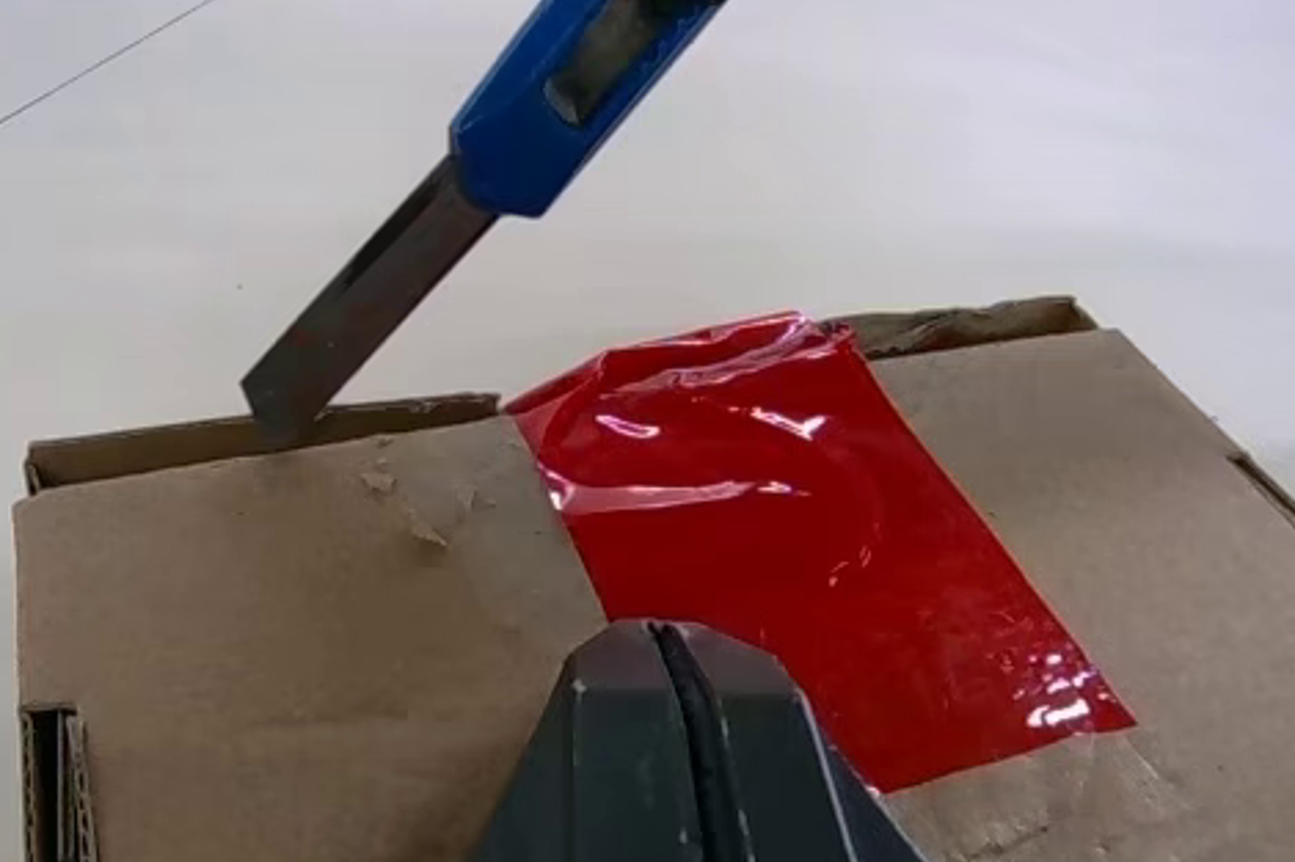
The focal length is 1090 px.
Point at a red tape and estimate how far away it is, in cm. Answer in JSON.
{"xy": [808, 535], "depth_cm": 11.9}
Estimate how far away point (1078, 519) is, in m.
0.129
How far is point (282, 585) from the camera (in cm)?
10.9
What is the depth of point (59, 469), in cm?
12.3
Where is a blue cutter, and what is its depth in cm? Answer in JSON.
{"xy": [530, 128], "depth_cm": 11.2}
